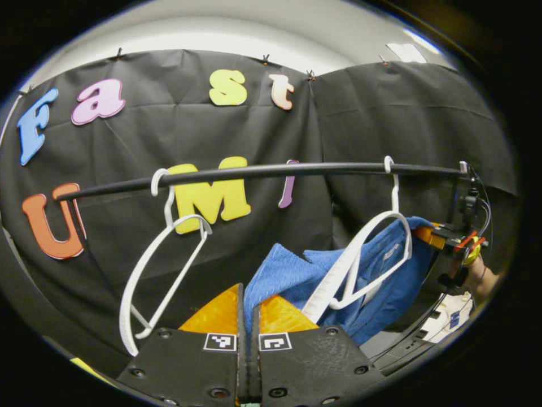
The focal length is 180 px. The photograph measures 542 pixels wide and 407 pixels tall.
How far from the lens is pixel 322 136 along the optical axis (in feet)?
2.973

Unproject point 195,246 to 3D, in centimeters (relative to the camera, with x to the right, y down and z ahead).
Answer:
(-25.9, 17.2, 57.2)

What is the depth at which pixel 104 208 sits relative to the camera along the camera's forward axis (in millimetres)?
368

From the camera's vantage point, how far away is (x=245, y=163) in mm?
660

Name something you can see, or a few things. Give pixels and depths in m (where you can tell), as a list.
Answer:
- white hanger (368, 249)
- rail (283, 169): 0.190 m

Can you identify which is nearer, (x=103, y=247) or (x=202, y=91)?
(x=103, y=247)

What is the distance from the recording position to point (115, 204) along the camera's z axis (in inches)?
15.46

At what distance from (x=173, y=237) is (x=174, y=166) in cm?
26.6

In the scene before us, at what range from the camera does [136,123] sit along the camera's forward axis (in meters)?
0.396

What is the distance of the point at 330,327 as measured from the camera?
0.233 ft

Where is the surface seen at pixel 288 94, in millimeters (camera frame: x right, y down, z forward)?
(106, -614, 750)

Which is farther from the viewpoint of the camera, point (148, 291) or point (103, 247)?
point (148, 291)

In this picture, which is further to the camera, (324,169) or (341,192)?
(341,192)

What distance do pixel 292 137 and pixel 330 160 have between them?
25.9cm

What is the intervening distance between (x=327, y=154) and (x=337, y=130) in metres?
0.159

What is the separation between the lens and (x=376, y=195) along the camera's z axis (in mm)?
748

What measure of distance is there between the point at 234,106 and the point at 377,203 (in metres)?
0.780

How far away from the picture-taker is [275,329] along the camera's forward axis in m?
0.079
